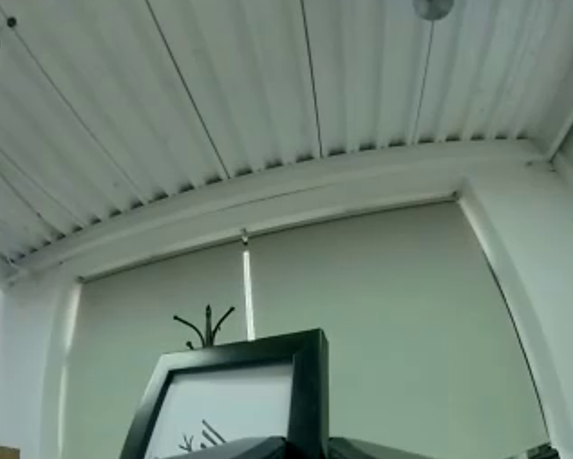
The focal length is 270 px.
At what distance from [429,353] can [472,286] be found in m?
0.57

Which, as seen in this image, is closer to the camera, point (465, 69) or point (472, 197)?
point (465, 69)

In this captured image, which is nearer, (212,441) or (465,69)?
(212,441)

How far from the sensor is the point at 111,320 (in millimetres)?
1984

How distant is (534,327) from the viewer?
3.833 feet

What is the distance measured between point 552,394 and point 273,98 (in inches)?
95.47

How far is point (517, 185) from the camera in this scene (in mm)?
1748

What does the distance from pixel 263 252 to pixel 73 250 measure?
1.80 m

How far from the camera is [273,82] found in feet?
5.32

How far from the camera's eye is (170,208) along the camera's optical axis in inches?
84.07

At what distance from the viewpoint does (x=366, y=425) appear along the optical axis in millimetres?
1178

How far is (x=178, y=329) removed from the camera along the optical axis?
179.5 centimetres

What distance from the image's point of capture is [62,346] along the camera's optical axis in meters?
1.89

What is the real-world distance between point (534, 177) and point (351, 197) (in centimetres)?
153.7

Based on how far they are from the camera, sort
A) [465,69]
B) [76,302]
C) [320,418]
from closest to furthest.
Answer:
[320,418], [465,69], [76,302]

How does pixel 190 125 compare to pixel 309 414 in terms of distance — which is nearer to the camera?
pixel 309 414

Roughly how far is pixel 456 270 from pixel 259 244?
1431 millimetres

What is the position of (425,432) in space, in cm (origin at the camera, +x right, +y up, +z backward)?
(76.0, -106.3, -107.9)

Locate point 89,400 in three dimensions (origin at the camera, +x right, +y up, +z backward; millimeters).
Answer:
(-1582, -1212, -1591)

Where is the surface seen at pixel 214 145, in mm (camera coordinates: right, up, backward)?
(-498, 593, -1922)

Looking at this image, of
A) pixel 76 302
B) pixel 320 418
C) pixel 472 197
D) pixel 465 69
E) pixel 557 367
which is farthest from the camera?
pixel 76 302

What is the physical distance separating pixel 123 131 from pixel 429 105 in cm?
202.7

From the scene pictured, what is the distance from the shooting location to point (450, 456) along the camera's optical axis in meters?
0.96
